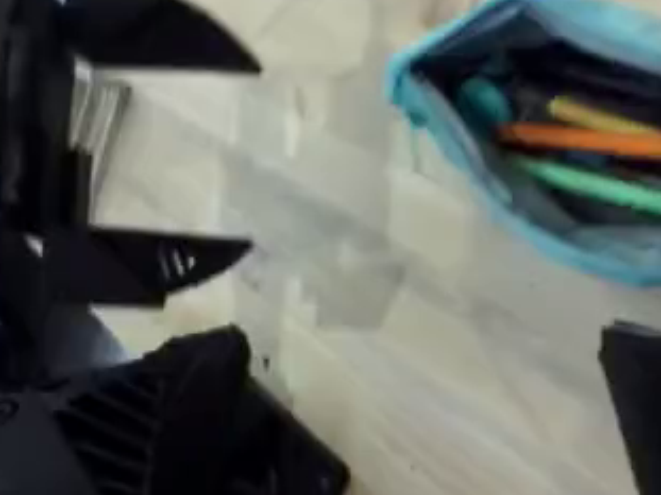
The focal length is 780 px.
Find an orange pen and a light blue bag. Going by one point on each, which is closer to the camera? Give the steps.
Orange pen: pixel (540, 137), depth ≈ 39.5 cm
Light blue bag: pixel (645, 255), depth ≈ 32.4 cm
Depths: 32.4 < 39.5
Answer: light blue bag
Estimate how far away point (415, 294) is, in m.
0.495
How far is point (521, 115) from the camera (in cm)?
41.8
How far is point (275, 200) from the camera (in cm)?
59.9
